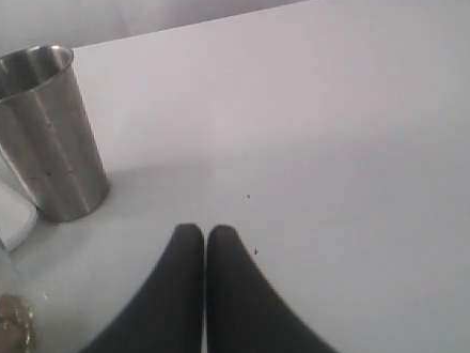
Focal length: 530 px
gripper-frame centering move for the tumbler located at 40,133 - left 119 mm, then down 64 mm
